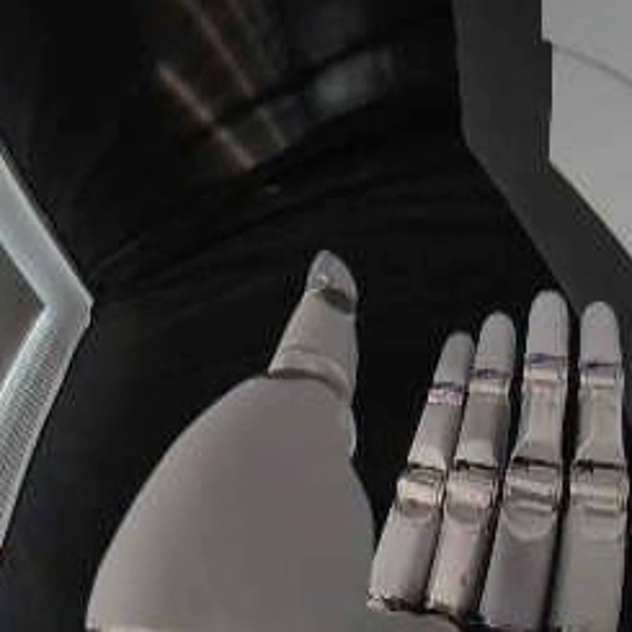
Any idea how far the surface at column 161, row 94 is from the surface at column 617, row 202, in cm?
150

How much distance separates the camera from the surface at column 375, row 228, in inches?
48

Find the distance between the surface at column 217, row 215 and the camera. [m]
1.62

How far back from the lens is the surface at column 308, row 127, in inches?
53

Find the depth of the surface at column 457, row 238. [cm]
105

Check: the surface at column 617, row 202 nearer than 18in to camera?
Yes.

